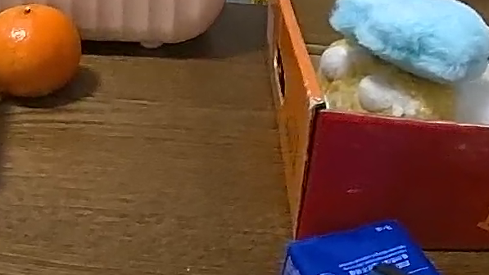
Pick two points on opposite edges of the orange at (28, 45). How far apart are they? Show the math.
Physical span ≈ 5.8 cm
Edges: (20, 5), (40, 97)
Span in the image = √((40 - 20)² + (97 - 5)²) = 94 px
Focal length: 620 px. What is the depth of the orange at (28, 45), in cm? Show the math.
Distance from the camera = focal length × physical span / span in the image = 620 × 5.8 / 94 = 38.3 cm
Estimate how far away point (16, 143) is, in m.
0.336
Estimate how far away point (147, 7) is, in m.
0.418
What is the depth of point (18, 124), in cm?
35.2
